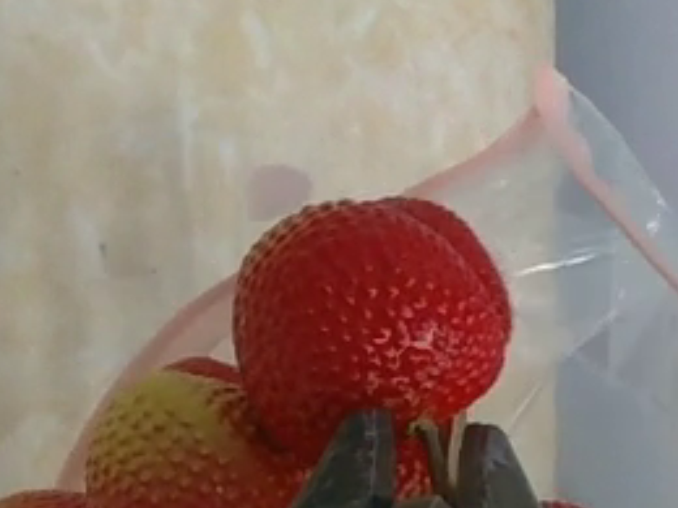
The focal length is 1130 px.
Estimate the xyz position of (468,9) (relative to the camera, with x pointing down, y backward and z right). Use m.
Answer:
(-0.143, -0.665, 0.077)

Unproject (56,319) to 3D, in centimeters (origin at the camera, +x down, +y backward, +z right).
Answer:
(2.3, -40.4, -9.9)

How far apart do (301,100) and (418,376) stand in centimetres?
38.6

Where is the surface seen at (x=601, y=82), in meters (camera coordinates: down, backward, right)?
(-0.122, -0.799, 0.188)

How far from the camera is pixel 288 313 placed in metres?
0.16

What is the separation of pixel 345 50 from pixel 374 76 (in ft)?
0.08

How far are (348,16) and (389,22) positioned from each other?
3.7cm

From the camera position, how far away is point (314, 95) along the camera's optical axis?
53.7cm

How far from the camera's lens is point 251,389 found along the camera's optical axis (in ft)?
0.54

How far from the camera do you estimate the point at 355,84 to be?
0.56 metres

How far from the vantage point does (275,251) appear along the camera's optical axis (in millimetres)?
166

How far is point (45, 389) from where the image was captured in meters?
0.40

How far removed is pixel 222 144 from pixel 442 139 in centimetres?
18.1

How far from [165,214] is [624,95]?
0.44m

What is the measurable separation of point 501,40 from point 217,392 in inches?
21.97

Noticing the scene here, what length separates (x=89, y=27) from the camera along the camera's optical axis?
43.1cm

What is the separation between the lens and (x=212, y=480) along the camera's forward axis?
16.0 cm

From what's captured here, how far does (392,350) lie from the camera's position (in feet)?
0.51
